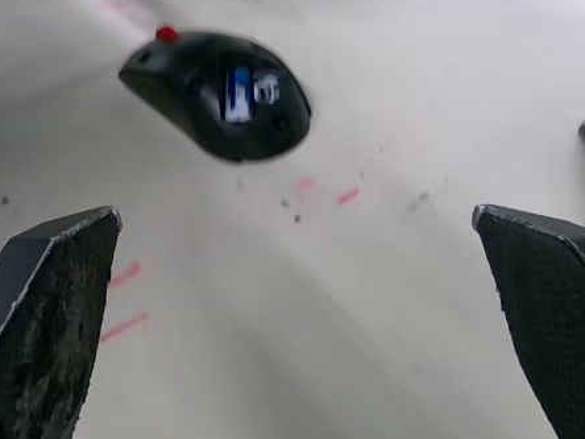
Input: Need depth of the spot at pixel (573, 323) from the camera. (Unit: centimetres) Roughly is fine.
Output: Roughly 8 centimeters
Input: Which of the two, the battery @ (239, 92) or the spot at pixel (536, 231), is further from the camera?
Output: The battery @ (239, 92)
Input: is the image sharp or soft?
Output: Fairly soft and a bit blurry.
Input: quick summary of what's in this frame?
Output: Two dark gripper fingers reach in over a white surface with pink and dark marks, and an upside-down black computer mouse with an open battery compartment lies near the top left.
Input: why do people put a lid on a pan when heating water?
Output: It keeps heat and steam in, so the water boils faster.
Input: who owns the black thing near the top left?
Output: I can't tell who owns it from the photo.
